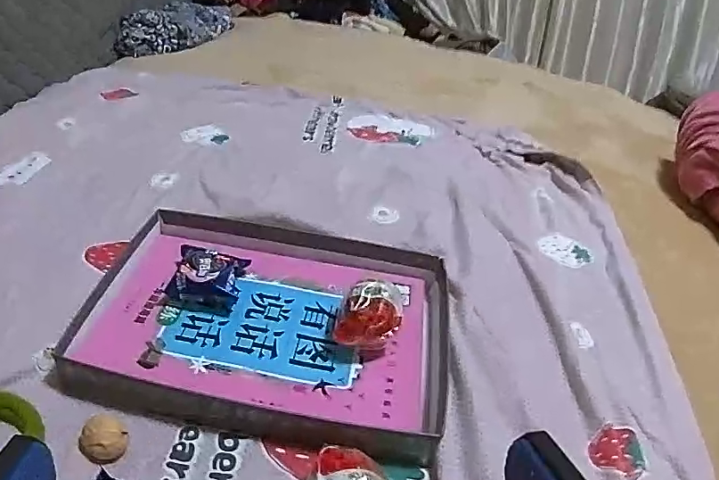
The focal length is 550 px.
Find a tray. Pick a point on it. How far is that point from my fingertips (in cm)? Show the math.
Where the fingertips would meet: at (288, 431), depth ≈ 12.9 cm
Tray: at (433, 362), depth ≈ 45.2 cm
Ahead = object depth - fingertip depth = 45.2 - 12.9 = 32.3 cm
Right of the fingertips ≈ 12.6 cm
Down from the fingertips ≈ 3.4 cm
Distance = sqrt(ahead^2 + right^2 + down^2) = sqrt(32.3^2 + 12.6^2 + 3.4^2) = 34.8 cm
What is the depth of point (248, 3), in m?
1.666
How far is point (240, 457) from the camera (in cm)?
38.1
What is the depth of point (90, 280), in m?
0.522
